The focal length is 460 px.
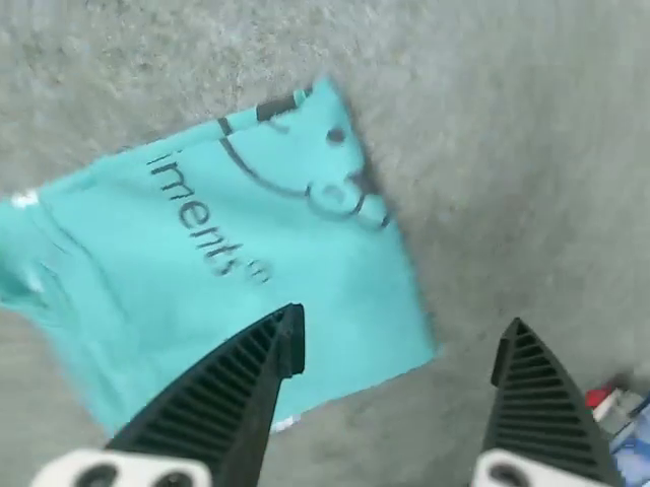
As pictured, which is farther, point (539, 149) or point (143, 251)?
point (539, 149)

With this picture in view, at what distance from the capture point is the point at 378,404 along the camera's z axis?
25.2cm

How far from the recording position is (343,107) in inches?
9.56

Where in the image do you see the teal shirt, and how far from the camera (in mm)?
(235, 254), 235 mm

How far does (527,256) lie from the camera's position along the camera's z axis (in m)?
0.264

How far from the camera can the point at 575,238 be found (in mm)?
269

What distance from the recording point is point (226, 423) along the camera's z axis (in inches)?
3.42

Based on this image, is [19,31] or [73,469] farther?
[19,31]

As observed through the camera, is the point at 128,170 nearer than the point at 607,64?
Yes

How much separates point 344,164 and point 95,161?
0.402 feet

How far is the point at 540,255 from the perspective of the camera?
0.870 ft

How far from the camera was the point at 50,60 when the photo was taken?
0.710 ft

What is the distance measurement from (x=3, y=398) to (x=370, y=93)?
23.8 cm

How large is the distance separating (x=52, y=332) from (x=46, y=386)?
2.7 centimetres

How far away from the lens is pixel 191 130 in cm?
22.9

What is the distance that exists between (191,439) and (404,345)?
0.602ft

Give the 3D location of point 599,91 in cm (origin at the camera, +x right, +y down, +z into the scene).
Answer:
(15.6, -9.0, 27.0)

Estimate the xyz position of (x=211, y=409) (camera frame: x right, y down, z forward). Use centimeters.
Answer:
(-2.4, 3.2, 9.0)
